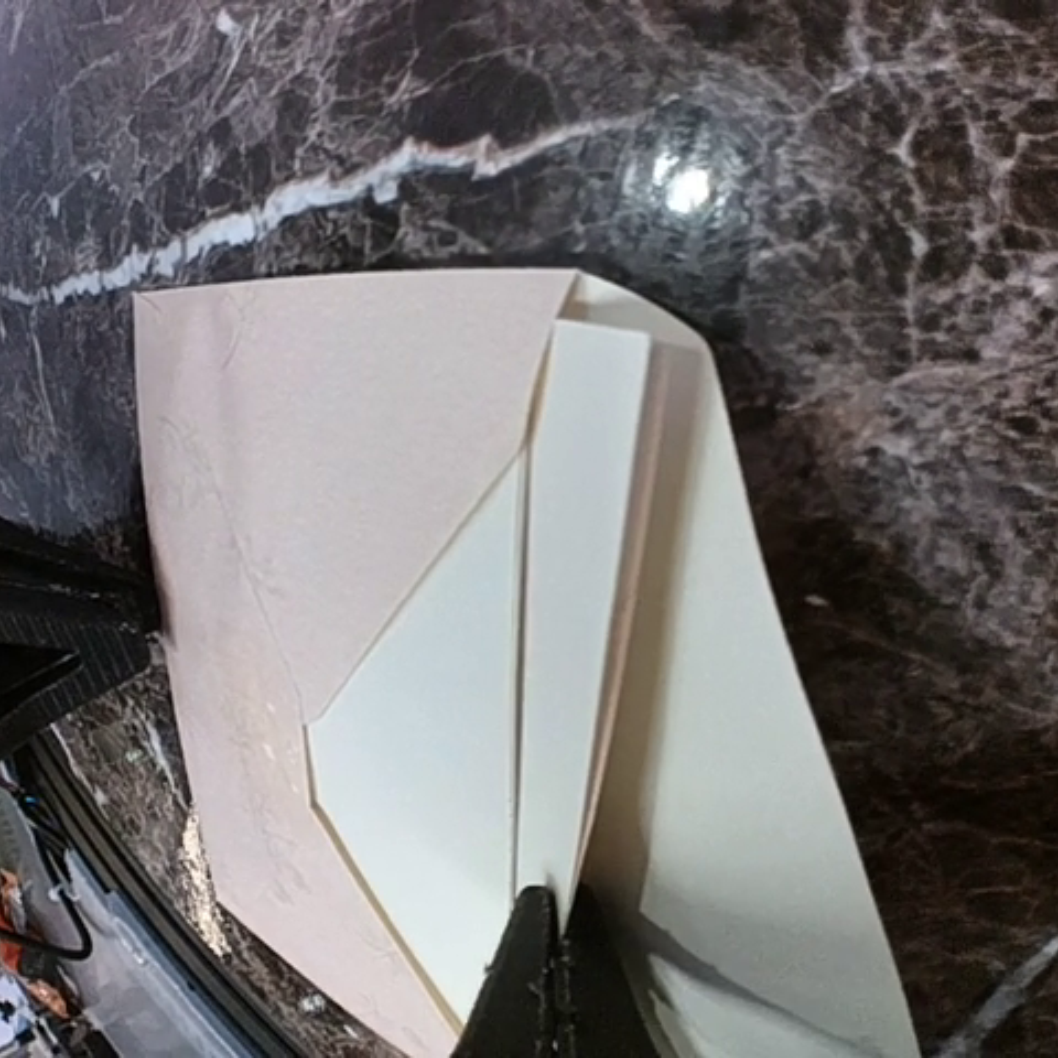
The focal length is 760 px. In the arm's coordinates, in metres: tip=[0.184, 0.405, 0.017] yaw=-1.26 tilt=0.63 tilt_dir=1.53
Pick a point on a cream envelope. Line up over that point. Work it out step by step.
Cream envelope: at (477, 651)
Spot straight below the gripper: (555, 914)
Gap right in the image ~ -0.013 m
Gap up in the image ~ 0.036 m
Image right, in the arm's axes = (cos(yaw), sin(yaw)) = (cos(-1.26), sin(-1.26)) = (0.306, -0.952)
Image up, in the arm's axes = (-sin(yaw), cos(yaw)) = (0.952, 0.306)
Move = gap right * image right + gap up * image up = -0.013 * (0.306, -0.952) + 0.036 * (0.952, 0.306) = (0.030, 0.023) m
Target = tip + move = (0.184, 0.405) + (0.030, 0.023) = (0.214, 0.428) m
Length of the move = sqrt(0.030**2 + 0.023**2) = 0.038 m
Already lined up (within 0.02 m)? 0.038 >= 0.02, so no
